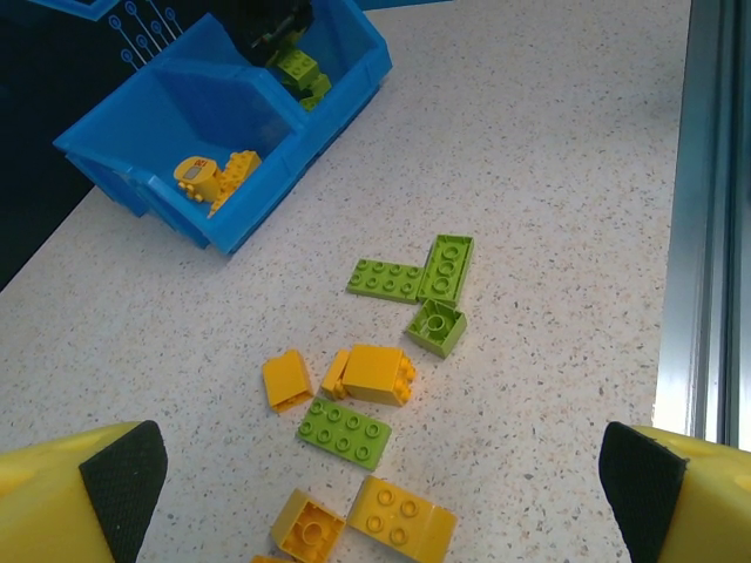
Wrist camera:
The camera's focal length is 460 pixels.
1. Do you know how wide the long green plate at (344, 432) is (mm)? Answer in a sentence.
The real width of the long green plate at (344, 432) is roughly 32 mm.
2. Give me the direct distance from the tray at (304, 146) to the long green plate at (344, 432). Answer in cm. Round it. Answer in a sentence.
The distance separating the tray at (304, 146) and the long green plate at (344, 432) is roughly 30 cm.
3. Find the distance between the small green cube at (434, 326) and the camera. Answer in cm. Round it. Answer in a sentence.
The range from the camera to the small green cube at (434, 326) is 35 cm.
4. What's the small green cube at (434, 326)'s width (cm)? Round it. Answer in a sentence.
The true width of the small green cube at (434, 326) is 4 cm.
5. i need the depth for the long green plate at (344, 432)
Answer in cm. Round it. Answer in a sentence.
The distance from the camera to the long green plate at (344, 432) is 32 cm.
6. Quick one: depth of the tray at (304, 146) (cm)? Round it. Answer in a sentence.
The tray at (304, 146) is at a depth of 48 cm.
